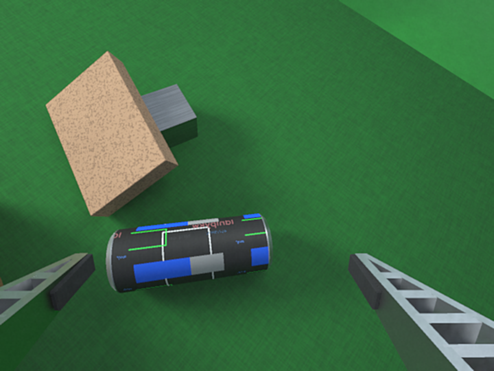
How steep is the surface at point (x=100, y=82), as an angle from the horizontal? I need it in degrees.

Approximately 28°.

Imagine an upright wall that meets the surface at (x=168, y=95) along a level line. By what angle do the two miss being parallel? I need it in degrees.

Approximately 90°.

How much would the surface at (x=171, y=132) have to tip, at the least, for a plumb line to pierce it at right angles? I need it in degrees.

Approximately 90°.

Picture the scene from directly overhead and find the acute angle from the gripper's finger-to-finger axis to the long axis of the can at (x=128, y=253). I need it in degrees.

Approximately 9°.

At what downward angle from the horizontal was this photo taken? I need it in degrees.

Approximately 66°.

